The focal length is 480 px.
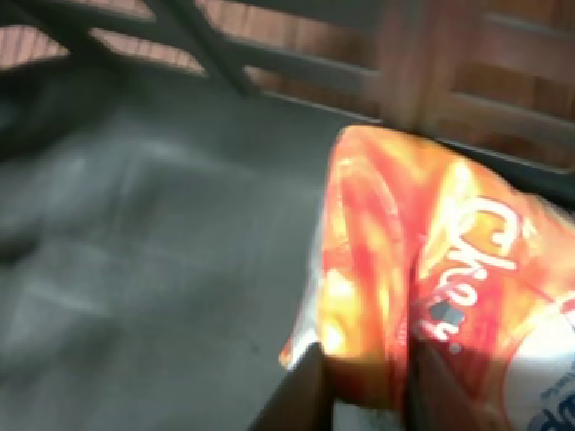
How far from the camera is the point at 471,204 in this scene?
8.4 cm

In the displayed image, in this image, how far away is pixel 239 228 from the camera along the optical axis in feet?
0.392

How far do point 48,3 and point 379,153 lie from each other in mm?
62

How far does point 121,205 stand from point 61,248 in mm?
19

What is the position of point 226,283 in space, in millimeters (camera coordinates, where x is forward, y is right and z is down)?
(120, -14, 16)

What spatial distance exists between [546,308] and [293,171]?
0.062 meters

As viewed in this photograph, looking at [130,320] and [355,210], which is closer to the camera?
[355,210]

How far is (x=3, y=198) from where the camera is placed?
131mm

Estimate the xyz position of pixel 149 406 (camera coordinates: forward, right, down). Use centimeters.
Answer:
(12.4, -3.3, 4.6)

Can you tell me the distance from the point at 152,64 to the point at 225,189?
32mm

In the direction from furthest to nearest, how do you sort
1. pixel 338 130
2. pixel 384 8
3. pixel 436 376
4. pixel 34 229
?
1. pixel 34 229
2. pixel 338 130
3. pixel 436 376
4. pixel 384 8

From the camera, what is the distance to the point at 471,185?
0.084m

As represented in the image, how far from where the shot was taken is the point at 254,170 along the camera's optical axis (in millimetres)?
117

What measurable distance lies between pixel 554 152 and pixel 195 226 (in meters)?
0.083

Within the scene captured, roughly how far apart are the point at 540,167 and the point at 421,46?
40 millimetres

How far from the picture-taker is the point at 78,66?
11.5 centimetres

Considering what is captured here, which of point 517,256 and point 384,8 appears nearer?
point 384,8

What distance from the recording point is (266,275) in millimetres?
118

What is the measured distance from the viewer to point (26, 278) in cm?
13.2

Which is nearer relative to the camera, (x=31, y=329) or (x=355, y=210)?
(x=355, y=210)

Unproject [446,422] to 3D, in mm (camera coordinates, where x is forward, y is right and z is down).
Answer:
(62, 21, 28)

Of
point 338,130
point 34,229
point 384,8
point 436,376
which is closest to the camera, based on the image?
point 384,8

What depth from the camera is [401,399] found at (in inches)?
3.11
